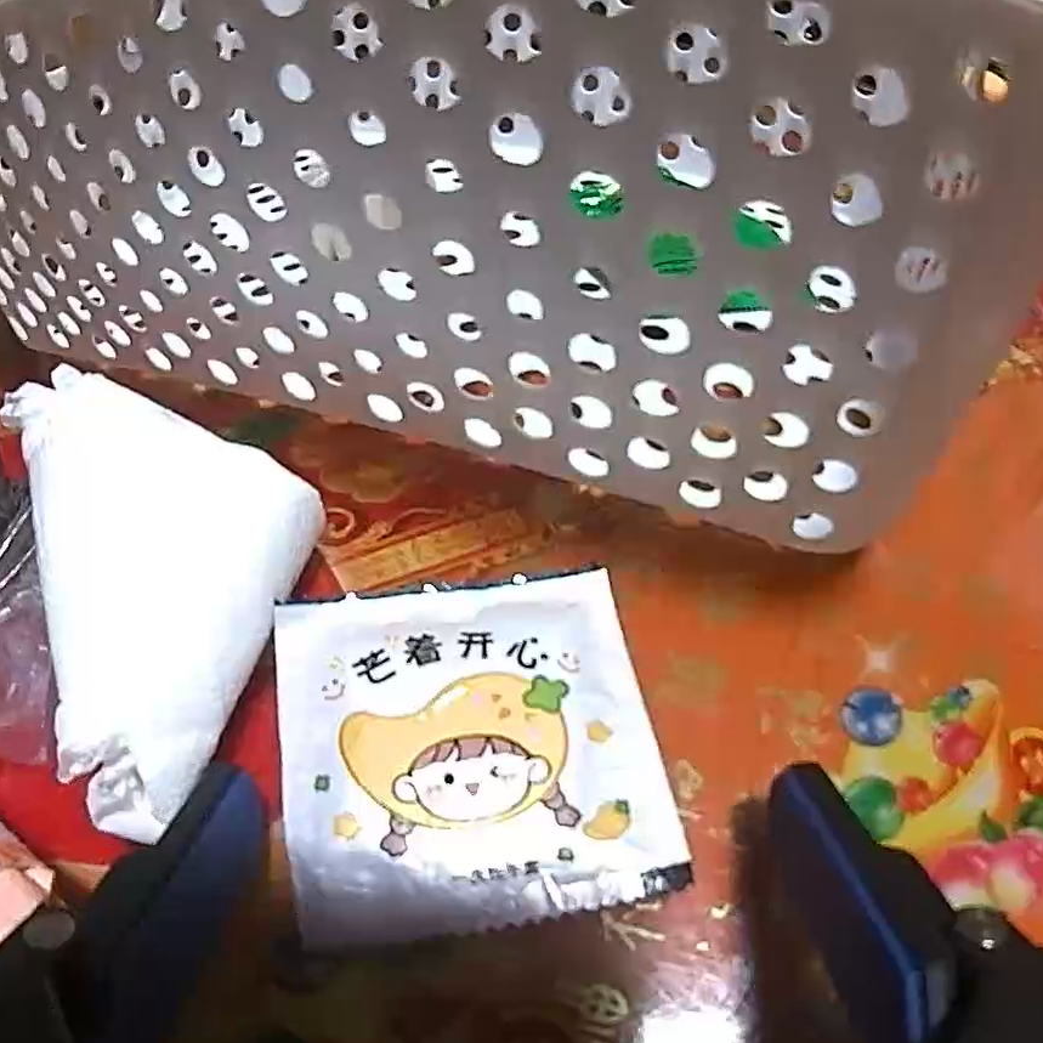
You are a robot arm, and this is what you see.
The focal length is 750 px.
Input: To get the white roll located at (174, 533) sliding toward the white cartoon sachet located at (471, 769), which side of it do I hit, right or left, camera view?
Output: Left
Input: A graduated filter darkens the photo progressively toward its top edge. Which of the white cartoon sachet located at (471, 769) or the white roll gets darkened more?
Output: The white roll
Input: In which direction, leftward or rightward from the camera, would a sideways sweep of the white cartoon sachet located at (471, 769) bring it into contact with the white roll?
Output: Leftward
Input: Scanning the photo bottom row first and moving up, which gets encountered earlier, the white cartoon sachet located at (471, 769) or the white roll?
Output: The white cartoon sachet
